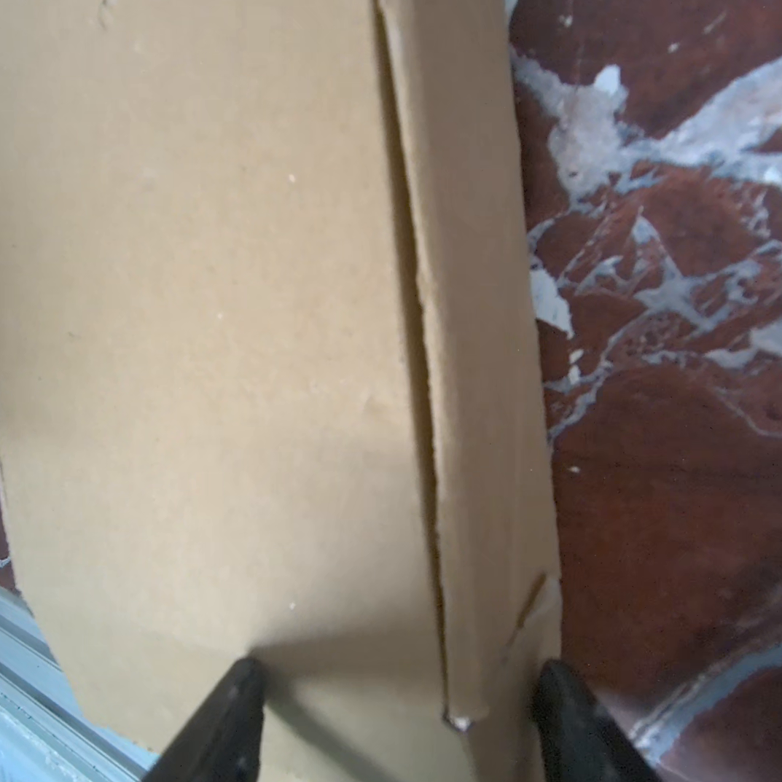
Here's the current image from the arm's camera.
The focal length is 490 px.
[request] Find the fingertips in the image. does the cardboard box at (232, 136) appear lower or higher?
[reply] higher
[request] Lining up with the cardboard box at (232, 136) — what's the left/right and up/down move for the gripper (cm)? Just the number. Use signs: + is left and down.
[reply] [2.9, -8.8]
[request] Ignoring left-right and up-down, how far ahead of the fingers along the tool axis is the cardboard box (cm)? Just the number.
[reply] 3.4
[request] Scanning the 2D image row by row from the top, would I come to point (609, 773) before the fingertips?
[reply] no
